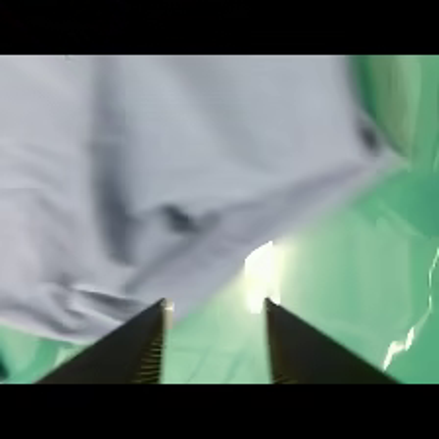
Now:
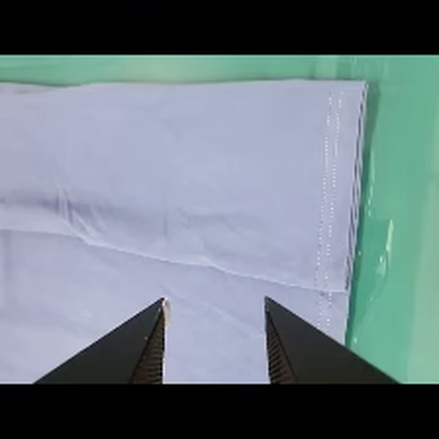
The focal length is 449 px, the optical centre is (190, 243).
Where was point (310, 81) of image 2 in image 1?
out of view
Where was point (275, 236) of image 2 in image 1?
[288, 148]
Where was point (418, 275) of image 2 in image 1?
out of view
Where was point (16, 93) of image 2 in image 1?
out of view
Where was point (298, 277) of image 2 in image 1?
[326, 197]
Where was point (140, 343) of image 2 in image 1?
on the gripper
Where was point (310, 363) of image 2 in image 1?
on the gripper
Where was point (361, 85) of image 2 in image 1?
out of view
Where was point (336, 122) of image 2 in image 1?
out of view
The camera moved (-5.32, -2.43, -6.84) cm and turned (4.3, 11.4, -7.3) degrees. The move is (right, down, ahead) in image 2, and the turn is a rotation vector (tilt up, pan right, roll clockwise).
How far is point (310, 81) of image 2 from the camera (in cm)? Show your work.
Match in image 1: out of view, so can't triangulate
Depth ~ 30.8 cm
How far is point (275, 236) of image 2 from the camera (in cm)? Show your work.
Match in image 1: (288, 148)
Lens distortion: small
Corrected for the turn = (288, 148) rotated by (-4.3, -11.4, 7.3) degrees = (205, 192)
Disparity in x = 205 - 275 = -70 px
Pixels from centre = 205 - 190 = 15 px
Depth = (focal length * move right - pixels from centre * move ahead) / disparity = (449 * (-5.32) - 15 * (-6.84)) / (-70) = (-2388.68 - (-102.6)) / (-70) = -2286.08 / (-70) = 32.7 cm
